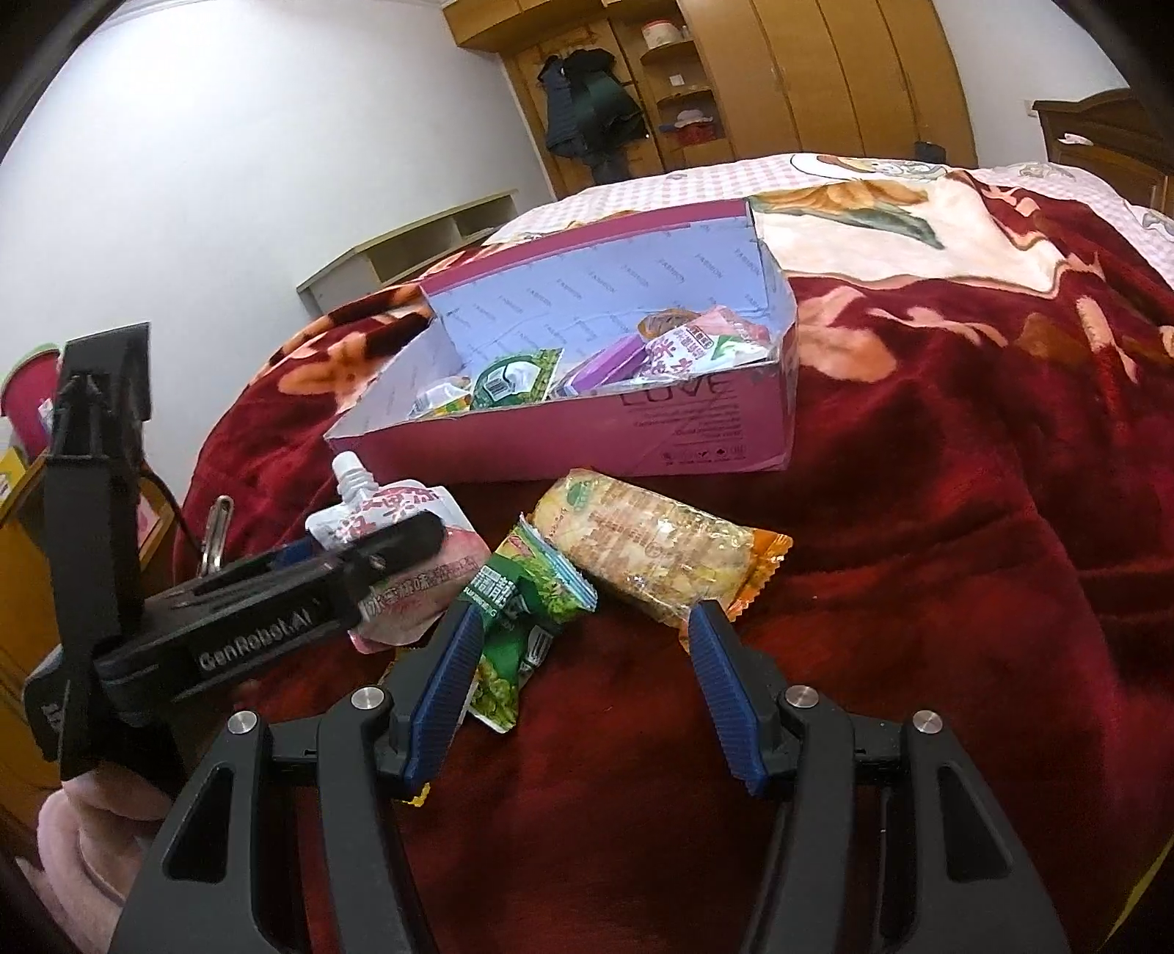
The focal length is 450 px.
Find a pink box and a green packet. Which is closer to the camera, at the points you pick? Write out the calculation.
Pink box: pixel (577, 289), depth: about 31.4 cm
Green packet: pixel (527, 591), depth: about 15.7 cm
Comparison: 15.7 < 31.4
Answer: green packet
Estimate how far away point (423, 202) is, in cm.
183.5
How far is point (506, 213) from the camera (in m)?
1.942
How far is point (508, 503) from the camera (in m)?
0.225
